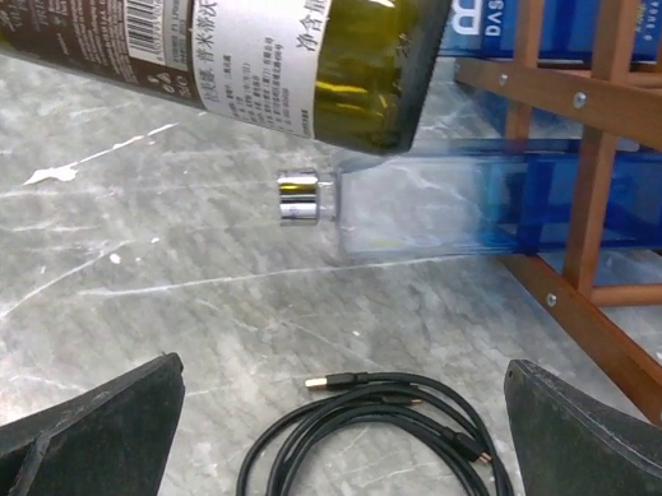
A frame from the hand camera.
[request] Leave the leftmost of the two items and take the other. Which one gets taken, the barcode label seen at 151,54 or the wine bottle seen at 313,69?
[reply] the wine bottle
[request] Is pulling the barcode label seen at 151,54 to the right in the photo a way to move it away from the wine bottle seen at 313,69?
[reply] no
